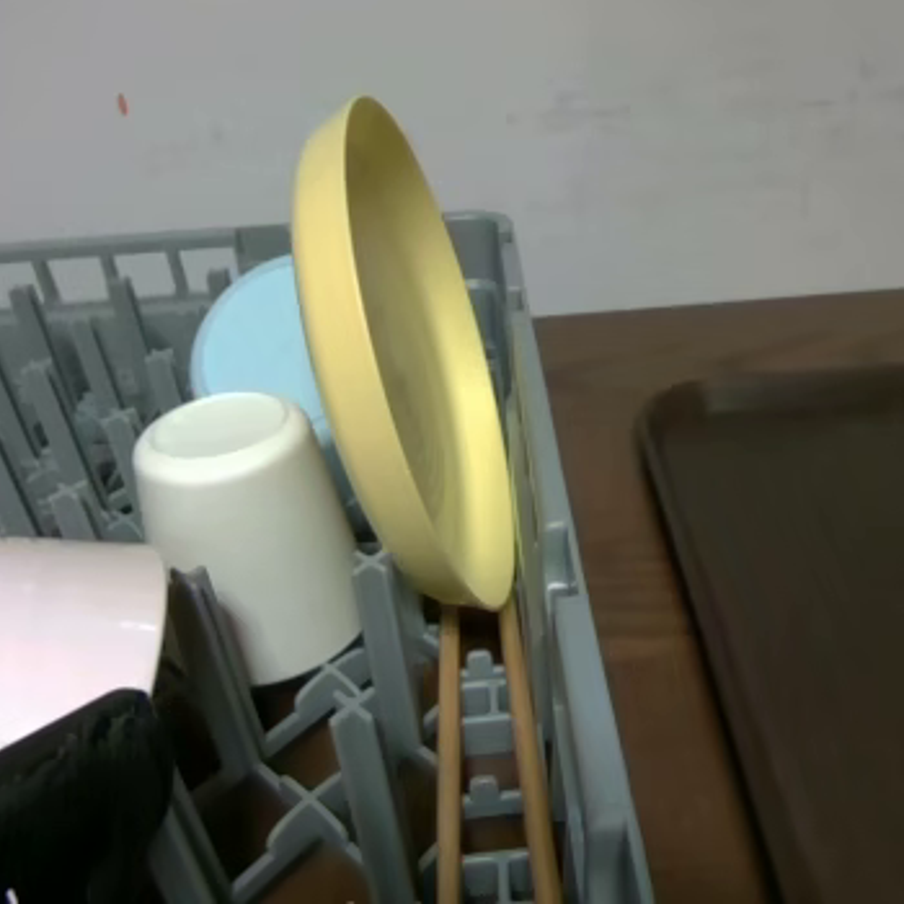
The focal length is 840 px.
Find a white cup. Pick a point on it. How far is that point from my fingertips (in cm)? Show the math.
Where the fingertips would meet: at (545, 738), depth: about 9.5 cm
White cup: at (241, 504), depth: about 26.4 cm
Ahead = object depth - fingertip depth = 26.4 - 9.5 = 16.9 cm
Right of the fingertips: about -9.8 cm
Down from the fingertips: about -1.4 cm
Total distance = sqrt(ahead^2 + right^2 + down^2) = sqrt(16.9^2 + (-9.8)^2 + (-1.4)^2) = 19.6 cm
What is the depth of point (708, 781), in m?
0.277
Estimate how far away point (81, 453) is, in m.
0.390
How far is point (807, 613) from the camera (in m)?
0.342
